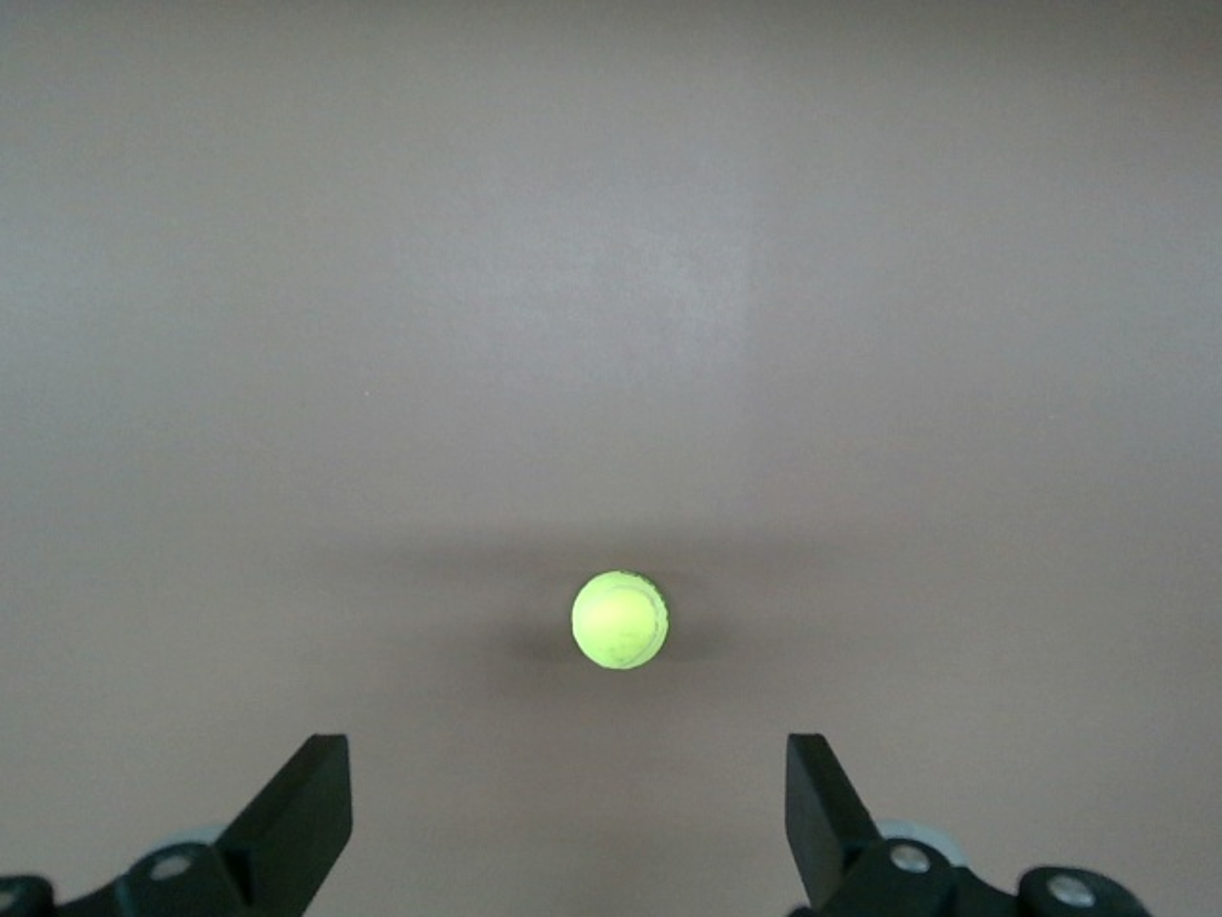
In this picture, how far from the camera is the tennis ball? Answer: 49.2 cm.
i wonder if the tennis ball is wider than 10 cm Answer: No.
